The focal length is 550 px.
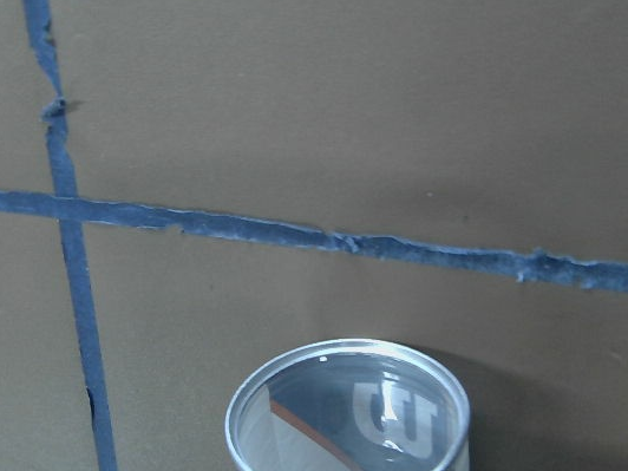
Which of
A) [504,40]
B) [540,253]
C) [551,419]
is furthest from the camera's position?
[551,419]

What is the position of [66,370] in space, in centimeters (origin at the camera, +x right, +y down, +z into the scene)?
(-11.1, 6.0, 24.6)

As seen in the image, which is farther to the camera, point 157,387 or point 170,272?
point 157,387

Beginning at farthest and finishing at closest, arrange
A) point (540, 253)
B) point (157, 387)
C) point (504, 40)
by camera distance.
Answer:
point (157, 387) > point (540, 253) > point (504, 40)

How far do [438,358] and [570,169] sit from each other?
81 millimetres

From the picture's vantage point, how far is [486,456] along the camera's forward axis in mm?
212

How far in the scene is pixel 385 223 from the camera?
187 millimetres

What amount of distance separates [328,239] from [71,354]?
5.20 inches

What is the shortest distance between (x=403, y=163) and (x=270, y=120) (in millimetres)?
46

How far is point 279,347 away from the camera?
0.707 feet

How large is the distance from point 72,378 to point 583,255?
0.215 meters

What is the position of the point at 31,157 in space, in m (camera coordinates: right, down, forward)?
(-0.107, -0.030, 0.209)

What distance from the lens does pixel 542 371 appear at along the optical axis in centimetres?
19.4

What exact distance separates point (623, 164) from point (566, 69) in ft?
0.111

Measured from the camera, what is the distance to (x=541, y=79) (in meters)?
0.160

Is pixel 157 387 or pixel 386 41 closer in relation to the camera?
pixel 386 41

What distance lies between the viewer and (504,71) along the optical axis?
6.36 inches

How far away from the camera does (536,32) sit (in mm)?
156

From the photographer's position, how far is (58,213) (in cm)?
21.5

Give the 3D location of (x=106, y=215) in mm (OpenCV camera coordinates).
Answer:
(-79, -8, 211)

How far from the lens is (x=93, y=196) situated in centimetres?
20.9

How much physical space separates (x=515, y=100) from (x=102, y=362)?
19.5cm
